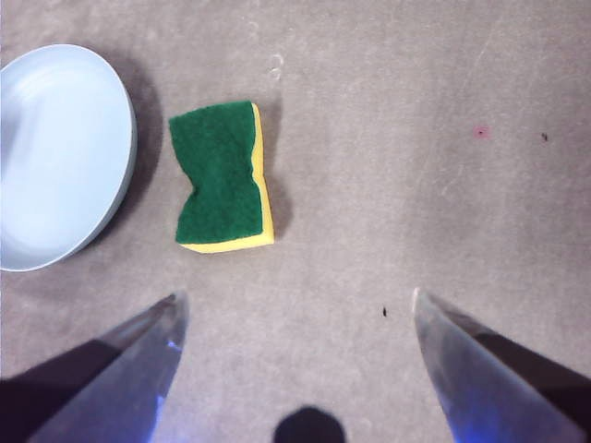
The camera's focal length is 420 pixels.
- Of two statements, 'the plate seen at (68, 119) is left of the centre' and 'the plate seen at (68, 119) is right of the centre', which is false, the first or the second?
1: the first
2: the second
- 2
- From the camera's perspective, should a hand pushing the sponge sideways away from the gripper start on its left or right side?
1: right
2: left
- 1
- The plate seen at (68, 119) would end up on which side, left or right, if the picture were turned through 180°?
1: right
2: left
- 1
